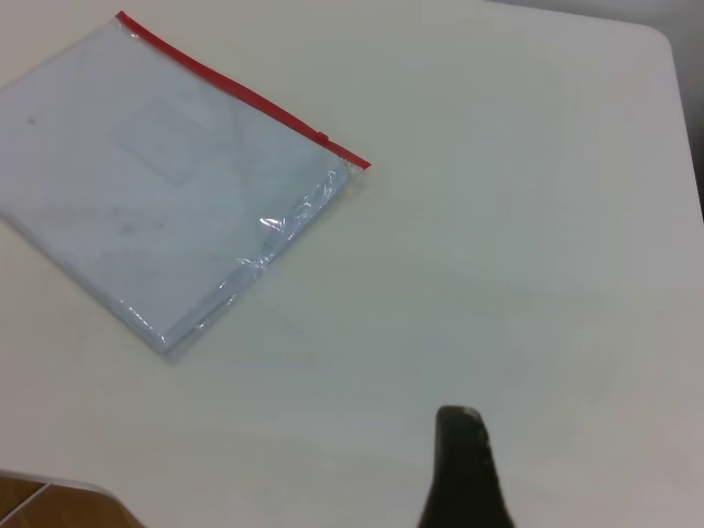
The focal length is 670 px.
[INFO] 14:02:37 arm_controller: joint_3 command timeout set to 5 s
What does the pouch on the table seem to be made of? Clear plastic
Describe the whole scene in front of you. A pale, smooth tabletop fills most of the view, with a clear flat zip pouch with a red strip lying at the upper left. A dark, rounded finger-like part pokes in from the bottom edge, and something brown shows in the bottom left corner. The rest of the table is empty.
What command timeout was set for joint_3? 5 s
Tell me the distance from the viewpoint to point (314, 242). I need it in mm. Number only. 548
What depth does the camera see the bag near (164, 187) at? I need it in mm. Number only. 571
Is point (79, 474) set back farther from the camera than point (186, 200)? (Y/N) N
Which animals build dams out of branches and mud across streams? Beavers build dams out of branches and mud.
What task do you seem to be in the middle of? Possibly handling a zip bag
point (125, 505) vs point (612, 108), which is further away point (612, 108)
